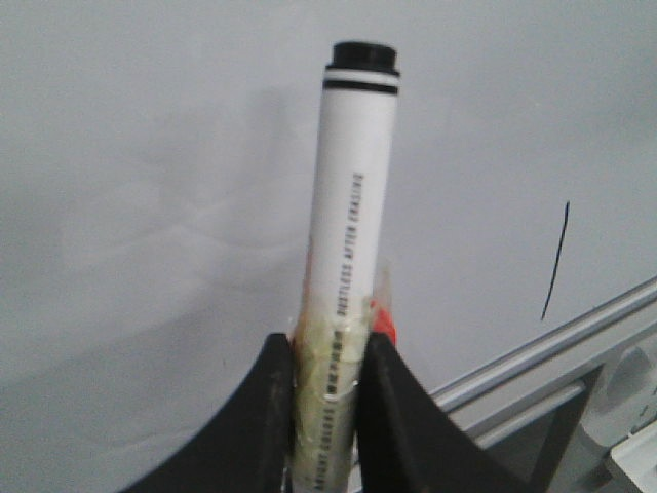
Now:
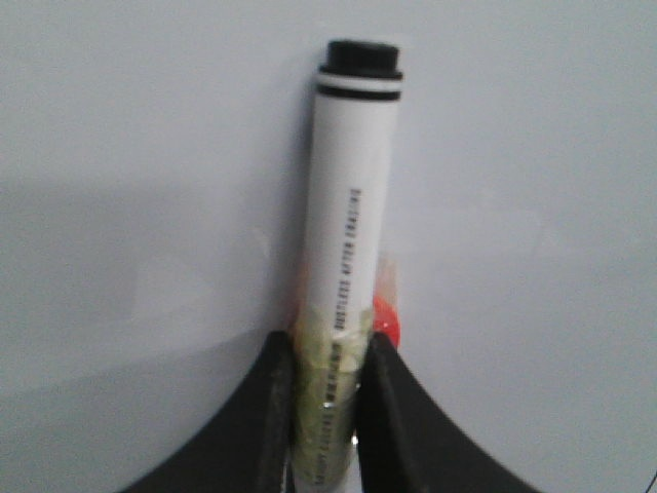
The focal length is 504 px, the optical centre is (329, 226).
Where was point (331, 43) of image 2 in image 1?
moved
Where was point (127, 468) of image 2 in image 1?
[38, 331]
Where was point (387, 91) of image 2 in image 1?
moved
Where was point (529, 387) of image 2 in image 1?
[388, 205]
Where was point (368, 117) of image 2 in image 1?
moved
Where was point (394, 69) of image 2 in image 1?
moved
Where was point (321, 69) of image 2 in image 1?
moved
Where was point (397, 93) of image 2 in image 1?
moved
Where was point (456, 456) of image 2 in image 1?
on the gripper
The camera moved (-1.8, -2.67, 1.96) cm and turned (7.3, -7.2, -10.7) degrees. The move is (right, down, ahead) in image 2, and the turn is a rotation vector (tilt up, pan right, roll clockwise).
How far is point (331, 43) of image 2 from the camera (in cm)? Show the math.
In image 1: it moved, so can't triangulate
Depth: about 8.9 cm
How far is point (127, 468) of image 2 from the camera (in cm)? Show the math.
In image 1: (38, 331)
Lens distortion: small
With the camera's turn undone = (38, 331) rotated by (-7.3, 7.2, 10.7) degrees = (91, 342)
Shift in y = 342 - 468 = -126 px
Pixels from centre = 342 - 226 = 116 px
Depth = (focal length * move down - pixels from centre * move ahead) / shift = (504 * (-2.67) - 116 * 1.96) / (-126) = (-1345.68 - 227.36) / (-126) = -1573.04 / (-126) = 12.5 cm
